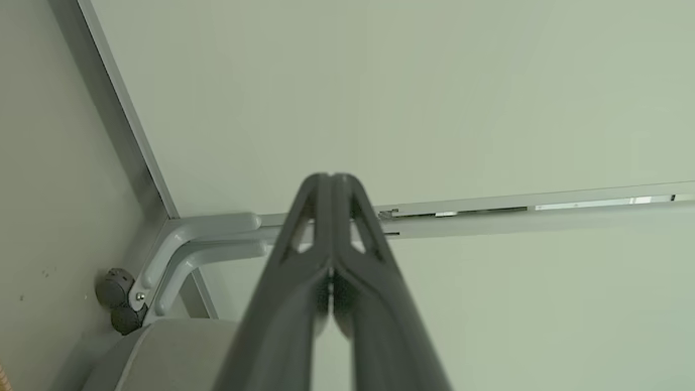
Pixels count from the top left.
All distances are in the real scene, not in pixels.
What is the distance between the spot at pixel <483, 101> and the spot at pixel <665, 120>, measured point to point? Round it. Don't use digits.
twenty-eight centimetres
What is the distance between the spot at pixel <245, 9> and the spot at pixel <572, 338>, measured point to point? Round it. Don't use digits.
ninety-five centimetres
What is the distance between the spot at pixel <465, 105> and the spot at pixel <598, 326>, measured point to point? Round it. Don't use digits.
sixty-two centimetres
